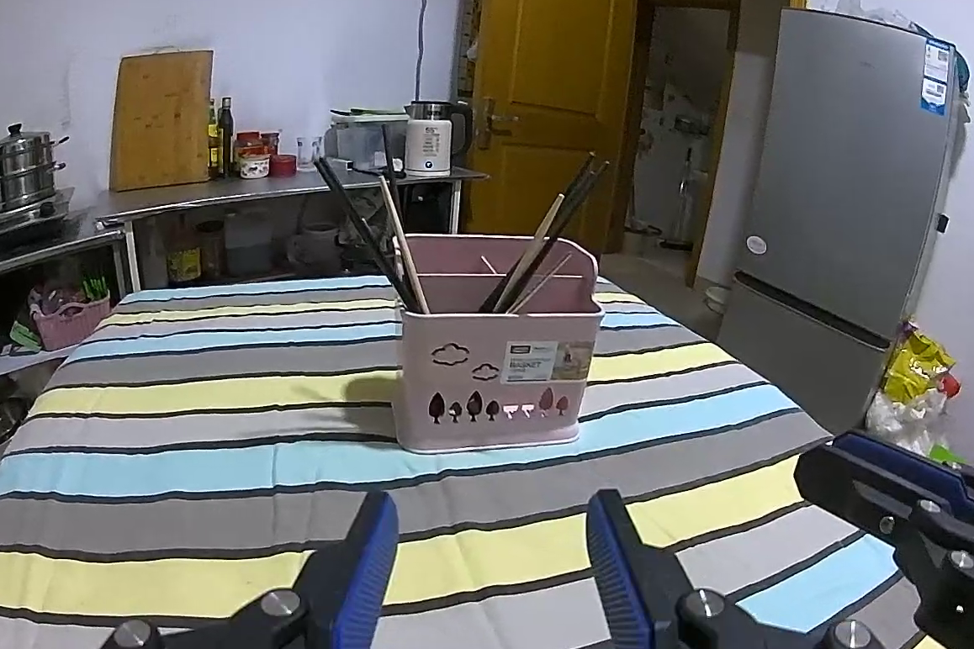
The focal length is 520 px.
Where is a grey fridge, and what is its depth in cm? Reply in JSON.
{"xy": [844, 218], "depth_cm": 99.7}
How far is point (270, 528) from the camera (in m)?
0.291
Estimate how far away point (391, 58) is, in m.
1.642
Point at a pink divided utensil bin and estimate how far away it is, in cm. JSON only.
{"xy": [484, 378], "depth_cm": 36.5}
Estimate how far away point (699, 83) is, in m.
3.326
